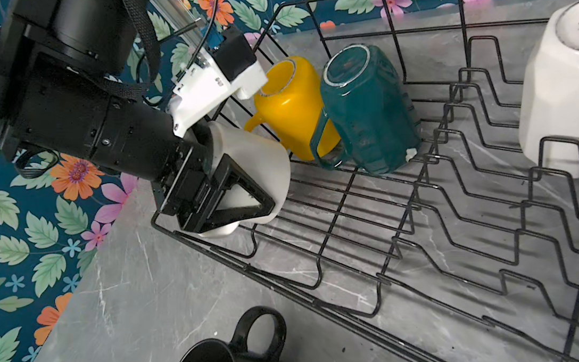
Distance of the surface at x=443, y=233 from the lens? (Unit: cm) 34.8 cm.
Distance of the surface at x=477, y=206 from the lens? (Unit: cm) 34.4 cm.
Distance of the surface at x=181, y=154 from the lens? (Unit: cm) 29.2 cm.
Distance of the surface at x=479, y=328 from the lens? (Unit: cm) 29.5 cm.
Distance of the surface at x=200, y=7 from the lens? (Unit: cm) 78.8 cm.
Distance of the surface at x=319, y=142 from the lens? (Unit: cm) 38.5 cm.
